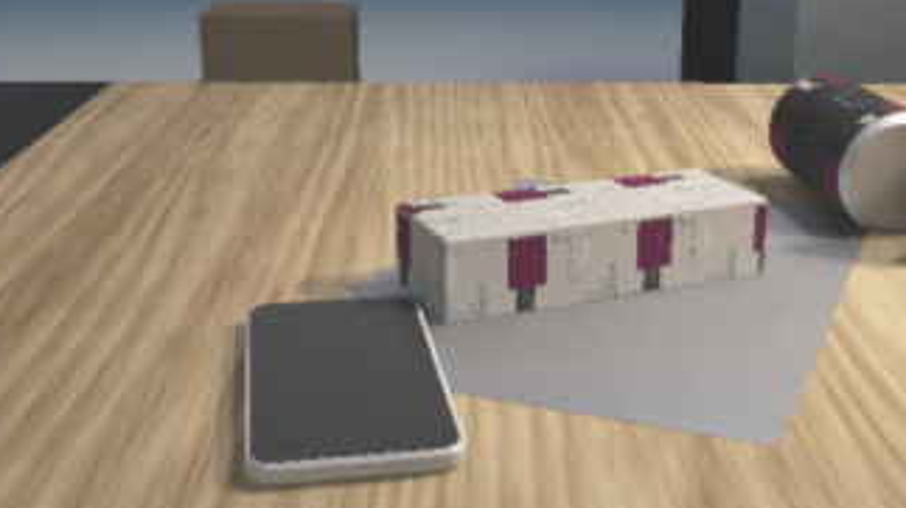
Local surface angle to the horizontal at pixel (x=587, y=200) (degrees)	0
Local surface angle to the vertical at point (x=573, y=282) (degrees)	0
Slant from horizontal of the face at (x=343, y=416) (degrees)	0
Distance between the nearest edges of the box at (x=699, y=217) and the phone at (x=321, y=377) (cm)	0.8
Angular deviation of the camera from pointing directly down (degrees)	72
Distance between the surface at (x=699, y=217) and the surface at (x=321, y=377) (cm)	20.7
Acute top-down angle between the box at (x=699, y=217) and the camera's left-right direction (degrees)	23
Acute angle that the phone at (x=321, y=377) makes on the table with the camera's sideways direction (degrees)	82
